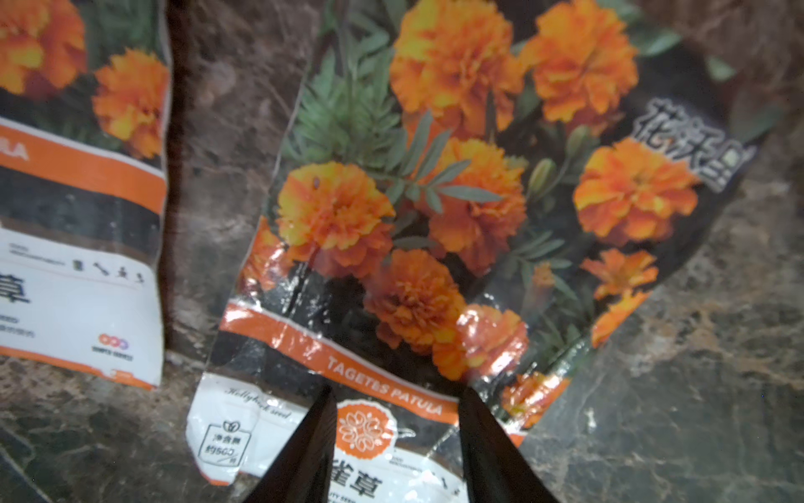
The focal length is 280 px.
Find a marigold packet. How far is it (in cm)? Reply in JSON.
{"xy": [520, 149], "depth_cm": 6.8}
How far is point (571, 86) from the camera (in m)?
0.064
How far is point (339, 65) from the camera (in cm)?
6.4
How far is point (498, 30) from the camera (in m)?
0.061
